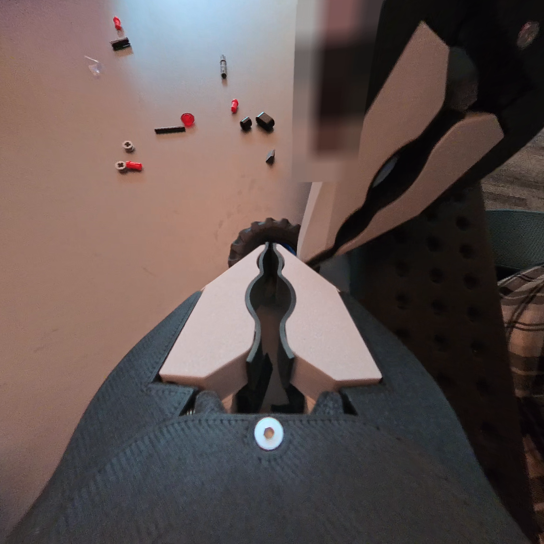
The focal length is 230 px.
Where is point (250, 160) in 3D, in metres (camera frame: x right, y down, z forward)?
(-0.018, -0.091, 0.190)

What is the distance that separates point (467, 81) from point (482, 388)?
15.5 centimetres

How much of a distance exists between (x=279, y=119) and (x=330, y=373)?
216 mm

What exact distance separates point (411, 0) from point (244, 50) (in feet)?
0.732

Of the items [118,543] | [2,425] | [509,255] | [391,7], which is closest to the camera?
[118,543]

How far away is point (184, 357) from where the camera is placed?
0.069 m

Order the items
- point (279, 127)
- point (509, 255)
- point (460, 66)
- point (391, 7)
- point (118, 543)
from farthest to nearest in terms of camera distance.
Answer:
point (509, 255) → point (279, 127) → point (460, 66) → point (391, 7) → point (118, 543)

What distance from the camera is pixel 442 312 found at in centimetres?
14.5

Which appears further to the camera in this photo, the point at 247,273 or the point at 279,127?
the point at 279,127

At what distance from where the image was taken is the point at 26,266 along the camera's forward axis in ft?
0.491

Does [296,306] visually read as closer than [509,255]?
Yes

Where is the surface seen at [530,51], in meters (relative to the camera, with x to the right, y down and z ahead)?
(0.083, -0.071, 0.075)

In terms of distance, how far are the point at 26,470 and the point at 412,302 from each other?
23.4 centimetres

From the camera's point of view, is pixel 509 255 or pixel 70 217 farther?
pixel 509 255

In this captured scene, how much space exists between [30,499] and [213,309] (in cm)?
14.7

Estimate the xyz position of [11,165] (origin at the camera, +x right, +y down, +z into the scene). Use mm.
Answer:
(-191, -78, 169)

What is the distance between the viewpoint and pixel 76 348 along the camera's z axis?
13.9 cm

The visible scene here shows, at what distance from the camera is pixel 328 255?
0.409ft

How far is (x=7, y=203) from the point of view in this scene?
16.1 cm

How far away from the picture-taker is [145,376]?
64 mm

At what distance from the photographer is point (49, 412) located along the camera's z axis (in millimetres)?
129

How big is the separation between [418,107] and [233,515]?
124mm

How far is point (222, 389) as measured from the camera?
2.64 inches
